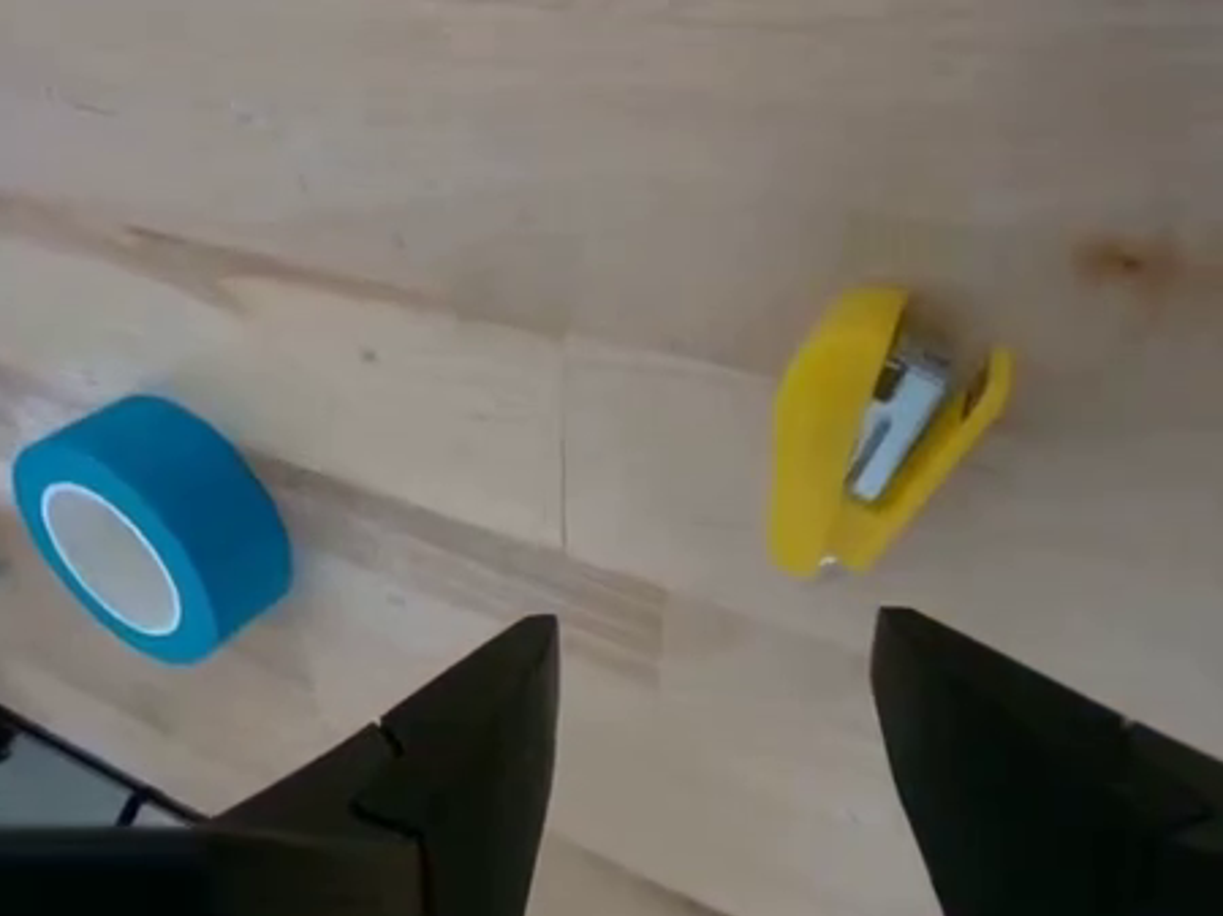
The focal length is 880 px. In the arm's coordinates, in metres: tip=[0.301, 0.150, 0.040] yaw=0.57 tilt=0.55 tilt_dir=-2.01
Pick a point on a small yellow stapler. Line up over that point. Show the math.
Small yellow stapler: at (881, 425)
Spot straight below the gripper: (783, 534)
Gap right in the picture: about 0.009 m
Gap up in the picture: about 0.020 m
Picture right, in the arm's axes = (cos(yaw), sin(yaw)) = (cos(0.57), sin(0.57)) = (0.842, 0.540)
Picture up, in the arm's axes = (-sin(yaw), cos(yaw)) = (-0.540, 0.842)
Move = gap right * picture right + gap up * picture up = 0.009 * (0.842, 0.540) + 0.020 * (-0.540, 0.842) = (-0.003, 0.022) m
Goal = tip + move = (0.301, 0.150) + (-0.003, 0.022) = (0.298, 0.172) m
Length of the move = sqrt((-0.003)^2 + 0.022^2) = 0.022 m
Already lined up (within 0.02 m)? 0.022 >= 0.02, so no
